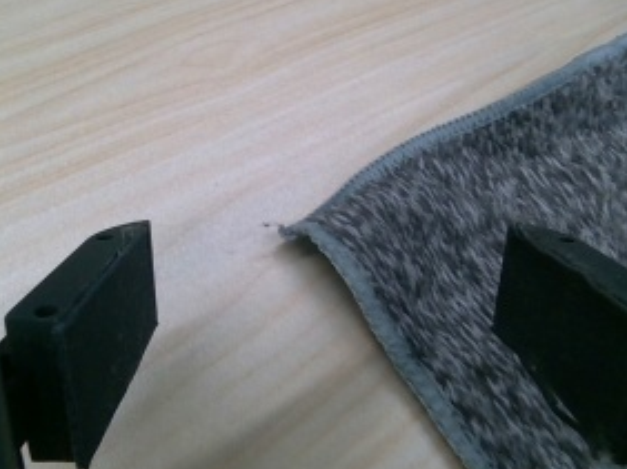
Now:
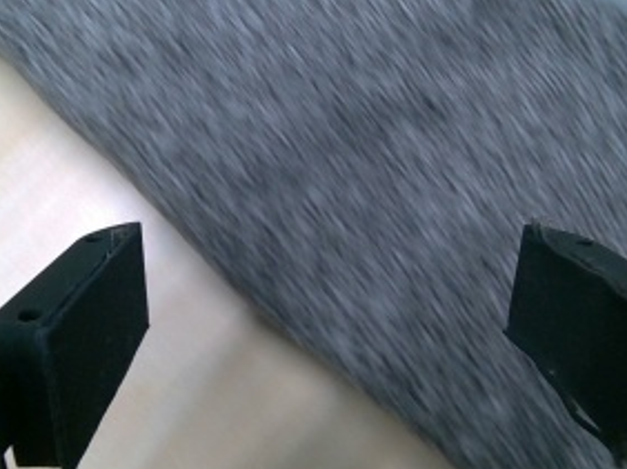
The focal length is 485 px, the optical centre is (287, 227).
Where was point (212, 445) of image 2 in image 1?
out of view
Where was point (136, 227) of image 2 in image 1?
on the gripper
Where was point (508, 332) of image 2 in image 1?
on the gripper
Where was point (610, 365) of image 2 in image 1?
on the gripper
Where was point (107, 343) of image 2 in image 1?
on the gripper
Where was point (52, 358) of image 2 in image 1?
on the gripper
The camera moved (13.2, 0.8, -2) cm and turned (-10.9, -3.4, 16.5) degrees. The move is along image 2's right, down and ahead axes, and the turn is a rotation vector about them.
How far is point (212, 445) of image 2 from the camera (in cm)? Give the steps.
In image 1: out of view, so can't triangulate
Estimated depth: about 12.1 cm
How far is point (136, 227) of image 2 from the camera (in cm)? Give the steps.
In image 1: it moves with the camera, so can't triangulate
Estimated depth: about 9.3 cm
